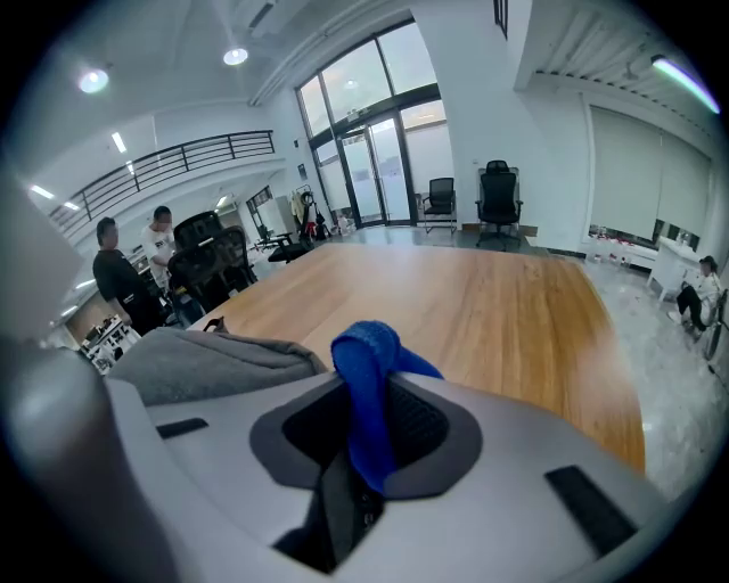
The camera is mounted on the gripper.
* **point <288, 136> distance from viewpoint:** 3.7m
* **point <311, 219> distance from viewpoint:** 4.9m
* **point <435, 185> distance from viewpoint:** 2.8m
* **point <341, 150> distance from viewpoint:** 3.6m
* **point <328, 254> distance from viewpoint:** 0.7m
* **point <341, 232> distance from viewpoint:** 4.3m
* **point <375, 232> distance from lens:** 3.9m
* **real distance point <328, 254> to point <375, 232>:** 3.4m
